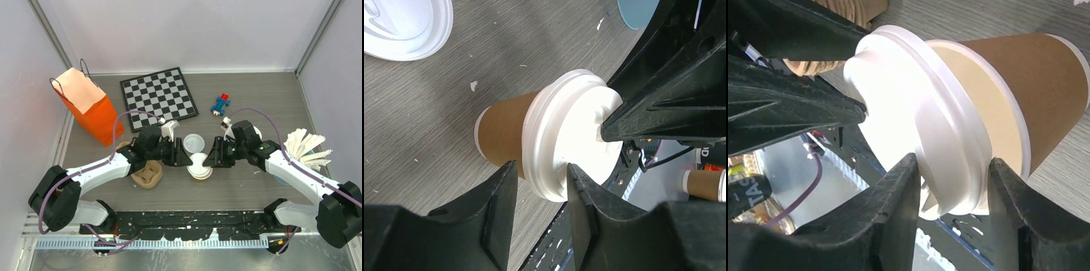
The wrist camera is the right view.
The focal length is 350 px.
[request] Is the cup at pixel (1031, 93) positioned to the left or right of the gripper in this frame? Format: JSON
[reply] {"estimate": "right"}
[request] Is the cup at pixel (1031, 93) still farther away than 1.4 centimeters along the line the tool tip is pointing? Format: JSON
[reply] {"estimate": true}
